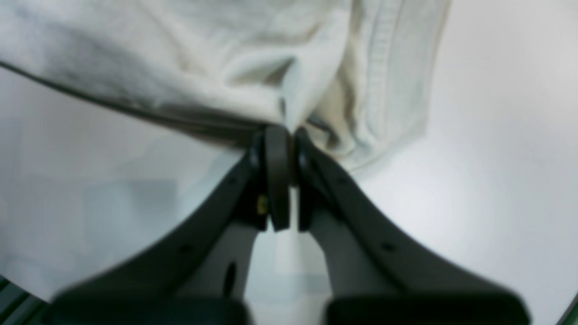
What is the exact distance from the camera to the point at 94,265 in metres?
0.14

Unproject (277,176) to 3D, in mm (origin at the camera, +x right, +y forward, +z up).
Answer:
(-5, 89, -5)

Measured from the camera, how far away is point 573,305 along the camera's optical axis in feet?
0.51

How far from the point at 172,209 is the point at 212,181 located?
0.093 feet

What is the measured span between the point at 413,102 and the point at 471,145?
0.139ft

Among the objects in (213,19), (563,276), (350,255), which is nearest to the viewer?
(350,255)

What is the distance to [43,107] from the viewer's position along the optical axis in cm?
12.2

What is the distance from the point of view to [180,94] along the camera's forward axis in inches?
4.34

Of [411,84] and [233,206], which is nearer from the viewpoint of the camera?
[233,206]

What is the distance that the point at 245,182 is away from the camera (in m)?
0.08

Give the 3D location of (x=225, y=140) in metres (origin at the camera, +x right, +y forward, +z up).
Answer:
(-0.032, 0.125, 0.011)

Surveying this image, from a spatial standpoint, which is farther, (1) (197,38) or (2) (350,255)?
(1) (197,38)

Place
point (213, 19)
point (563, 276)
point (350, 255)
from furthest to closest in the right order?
point (563, 276) > point (213, 19) > point (350, 255)

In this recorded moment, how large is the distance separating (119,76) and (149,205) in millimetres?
67

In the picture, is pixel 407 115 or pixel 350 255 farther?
pixel 407 115

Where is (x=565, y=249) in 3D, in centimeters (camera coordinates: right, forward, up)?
(16.2, 14.2, -5.1)

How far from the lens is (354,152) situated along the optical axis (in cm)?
12.2

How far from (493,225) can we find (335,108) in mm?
114

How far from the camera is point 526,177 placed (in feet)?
0.43

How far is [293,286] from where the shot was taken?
5.91 inches

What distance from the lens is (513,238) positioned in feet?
0.46

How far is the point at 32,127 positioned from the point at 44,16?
56 mm

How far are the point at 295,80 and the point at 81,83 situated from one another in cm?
9.8
